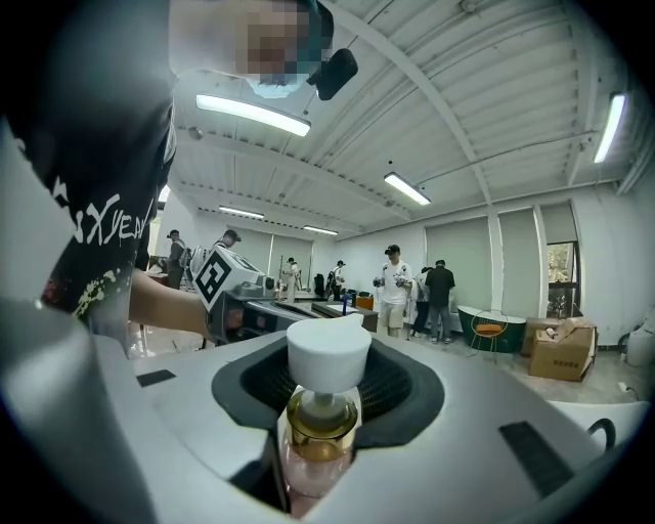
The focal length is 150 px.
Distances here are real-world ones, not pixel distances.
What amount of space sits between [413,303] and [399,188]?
241.8 cm

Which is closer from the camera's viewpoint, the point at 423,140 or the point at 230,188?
the point at 423,140

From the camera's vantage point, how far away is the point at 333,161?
7.372ft

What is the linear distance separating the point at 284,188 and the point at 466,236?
14.289ft

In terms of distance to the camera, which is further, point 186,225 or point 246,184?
point 186,225

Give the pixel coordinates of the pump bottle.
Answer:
(324, 353)

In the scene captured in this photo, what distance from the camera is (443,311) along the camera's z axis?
2.326 m

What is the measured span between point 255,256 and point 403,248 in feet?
15.605

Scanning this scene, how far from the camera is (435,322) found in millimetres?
2386

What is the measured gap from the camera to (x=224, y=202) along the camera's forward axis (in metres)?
3.668

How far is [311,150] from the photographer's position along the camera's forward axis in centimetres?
203.4

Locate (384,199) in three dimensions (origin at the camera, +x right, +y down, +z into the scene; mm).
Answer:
(1236, -1355, 3232)

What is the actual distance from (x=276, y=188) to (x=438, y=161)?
10.427ft

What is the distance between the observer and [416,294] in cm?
281.2

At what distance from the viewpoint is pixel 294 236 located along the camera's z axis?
531.0cm

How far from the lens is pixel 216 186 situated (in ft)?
9.863

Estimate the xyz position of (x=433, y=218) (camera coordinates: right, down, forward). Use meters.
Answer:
(2.725, -1.067, 3.523)

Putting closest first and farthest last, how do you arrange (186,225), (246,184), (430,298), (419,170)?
(419,170)
(430,298)
(246,184)
(186,225)
